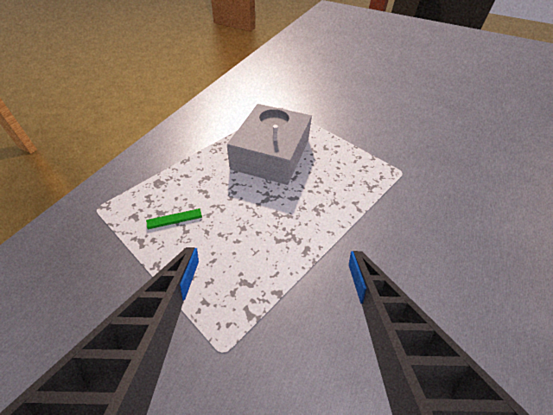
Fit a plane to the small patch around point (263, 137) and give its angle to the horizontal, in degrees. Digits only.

0

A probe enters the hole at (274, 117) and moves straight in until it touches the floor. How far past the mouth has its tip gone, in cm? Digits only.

0.9

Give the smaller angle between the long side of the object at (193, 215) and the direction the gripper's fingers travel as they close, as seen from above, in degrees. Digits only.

19

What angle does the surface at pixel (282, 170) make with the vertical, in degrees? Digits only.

0

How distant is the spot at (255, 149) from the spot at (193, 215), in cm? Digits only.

12.3

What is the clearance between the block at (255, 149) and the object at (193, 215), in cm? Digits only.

8.7

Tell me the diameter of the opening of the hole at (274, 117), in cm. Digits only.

4.7

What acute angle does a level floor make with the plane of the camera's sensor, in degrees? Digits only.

40

